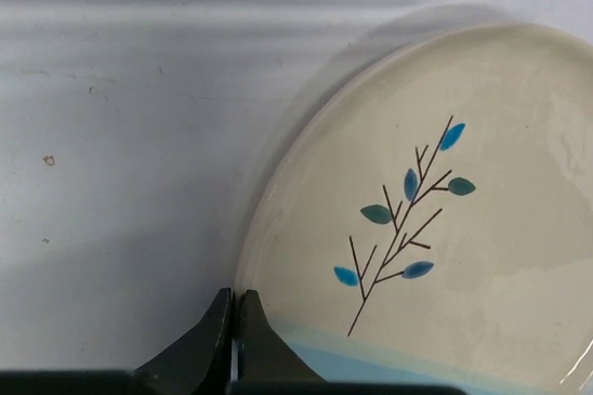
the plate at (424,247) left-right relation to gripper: right
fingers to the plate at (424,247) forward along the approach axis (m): 0.031
